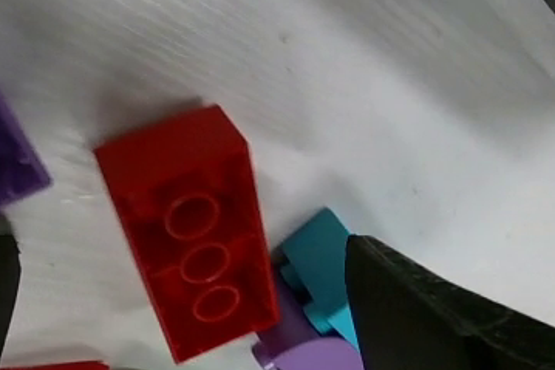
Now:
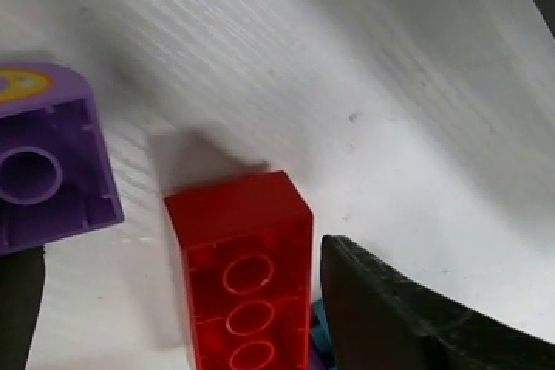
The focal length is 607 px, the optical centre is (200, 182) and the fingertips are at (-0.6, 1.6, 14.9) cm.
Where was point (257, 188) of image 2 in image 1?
[190, 126]
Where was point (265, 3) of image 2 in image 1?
out of view
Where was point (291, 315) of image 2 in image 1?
[249, 254]
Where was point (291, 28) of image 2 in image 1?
out of view
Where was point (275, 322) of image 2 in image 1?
[234, 264]
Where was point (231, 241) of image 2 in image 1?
[168, 185]
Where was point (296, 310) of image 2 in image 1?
[253, 249]
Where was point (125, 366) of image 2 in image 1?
[95, 331]
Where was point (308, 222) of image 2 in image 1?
[245, 153]
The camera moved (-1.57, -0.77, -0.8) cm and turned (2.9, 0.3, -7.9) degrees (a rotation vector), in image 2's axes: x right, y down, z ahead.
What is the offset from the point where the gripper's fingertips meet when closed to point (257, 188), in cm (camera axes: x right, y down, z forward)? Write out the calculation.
Match in image 1: (190, 126)
Lens distortion: small
With the camera's turn undone = (190, 126) rotated by (-2.9, -0.3, 7.9) degrees = (193, 156)
Disparity in x = 193 − 257 = -64 px
Pixels from centre = 193 − 200 = -7 px
Depth = (focal length × move right − pixels from centre × move ahead) / disparity = (607 × (-1.57) − (-7) × (-0.8)) / (-64) = (-952.99 − 5.6) / (-64) = -958.59 / (-64) = 15.0 cm
Right of the camera = (x − centre x) × depth / focal length = (257 − 200) × 15.0 / 607 = 1.4 cm
Down from the camera = (y − centre y) × depth / focal length = (188 − 182) × 15.0 / 607 = 0.1 cm
Offset = (right, down, depth) − fingertips = (1.4, 0.1, 15.0) − (-0.6, 1.6, 14.9) = (2.0, -1.5, 0.1) cm
Would closing now pinch that exact spot? maybe
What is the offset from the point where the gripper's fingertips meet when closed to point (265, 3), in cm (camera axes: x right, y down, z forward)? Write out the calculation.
Match in image 1: out of view, so can't triangulate
Estimated depth ≈ 13.1 cm
Right of the camera = (x − centre x) × depth / focal length = (265 − 200) × 13.1 / 607 = 1.4 cm
Down from the camera = (y − centre y) × depth / focal length = (3 − 182) × 13.1 / 607 = -3.9 cm
Offset = (right, down, depth) − fingertips = (1.4, -3.9, 13.1) − (-0.6, 1.6, 14.9) = (2.0, -5.5, -1.8) cm
Would closing now pinch that exact spot? no
